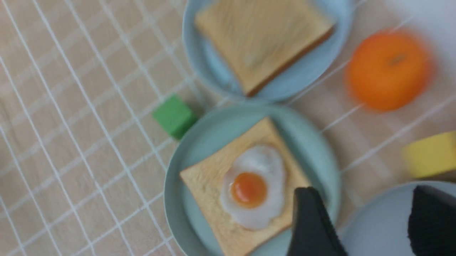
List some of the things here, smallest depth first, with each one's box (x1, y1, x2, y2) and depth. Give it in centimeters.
1. orange fruit: [346, 31, 433, 112], 29.8 cm
2. yellow block: [404, 131, 456, 178], 30.4 cm
3. white plate: [341, 181, 456, 256], 33.1 cm
4. fried egg: [220, 145, 286, 230], 33.6 cm
5. bread slice: [195, 0, 334, 96], 35.1 cm
6. green block: [152, 95, 198, 140], 35.3 cm
7. bread slice: [180, 117, 310, 256], 35.5 cm
8. light blue plate: [164, 103, 341, 256], 36.1 cm
9. light blue plate: [183, 0, 353, 101], 38.6 cm

